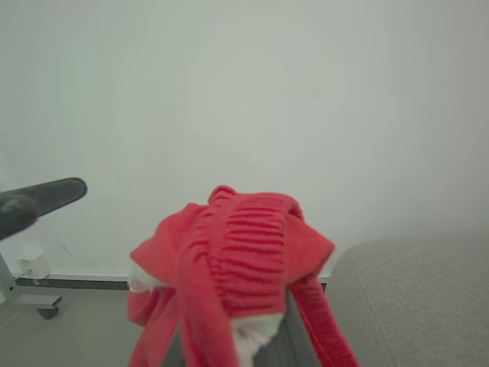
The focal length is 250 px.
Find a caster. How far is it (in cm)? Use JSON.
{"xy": [37, 300], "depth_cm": 79.5}
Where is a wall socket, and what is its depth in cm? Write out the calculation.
Pixel: (35, 264)
Edges: (32, 249), (36, 279)
Size in pixels = √((36 - 32)² + (279 - 249)²) = 30 px
Real size ≈ 11.5 cm
Distance from the camera = focal length × real size / size in pixels = 250 × 11.5 / 30 = 95.8 cm
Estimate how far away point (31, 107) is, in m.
0.700
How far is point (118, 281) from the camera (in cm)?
89.8
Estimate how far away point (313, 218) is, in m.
0.714
